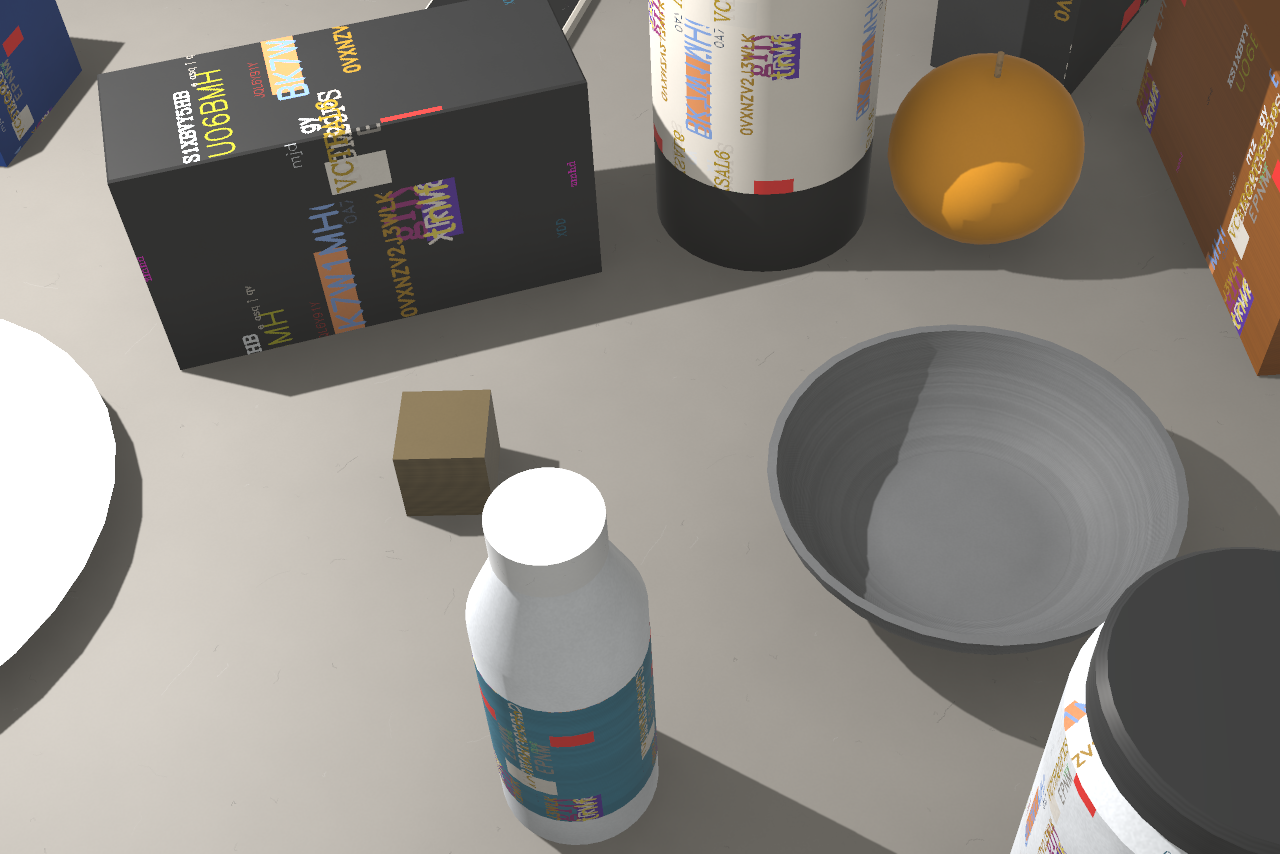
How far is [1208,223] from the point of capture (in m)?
0.588

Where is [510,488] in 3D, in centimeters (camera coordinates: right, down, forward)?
(-3.2, 1.5, 36.6)

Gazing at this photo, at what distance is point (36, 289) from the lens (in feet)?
2.000

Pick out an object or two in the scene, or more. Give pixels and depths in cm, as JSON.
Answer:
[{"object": "bowl", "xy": [975, 487], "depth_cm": 51.8}, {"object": "box", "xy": [353, 174], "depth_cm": 53.2}]

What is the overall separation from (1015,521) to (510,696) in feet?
0.676

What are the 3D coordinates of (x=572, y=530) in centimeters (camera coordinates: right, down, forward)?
(-1.6, 2.5, 35.7)

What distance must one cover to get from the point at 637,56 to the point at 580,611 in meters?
0.399

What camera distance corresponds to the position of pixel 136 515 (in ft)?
1.736

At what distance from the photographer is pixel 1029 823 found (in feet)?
1.149

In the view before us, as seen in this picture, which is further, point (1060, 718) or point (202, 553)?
point (202, 553)

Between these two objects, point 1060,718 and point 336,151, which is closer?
point 1060,718

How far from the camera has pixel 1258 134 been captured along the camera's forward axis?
21.14 inches

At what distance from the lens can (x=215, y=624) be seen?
0.497 meters

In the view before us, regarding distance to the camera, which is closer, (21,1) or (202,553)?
(202,553)

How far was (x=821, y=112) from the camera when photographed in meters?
0.546

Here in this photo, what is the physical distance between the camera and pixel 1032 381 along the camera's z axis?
52.3cm

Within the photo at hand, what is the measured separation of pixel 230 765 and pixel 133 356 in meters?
0.192

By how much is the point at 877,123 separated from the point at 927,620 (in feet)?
0.876
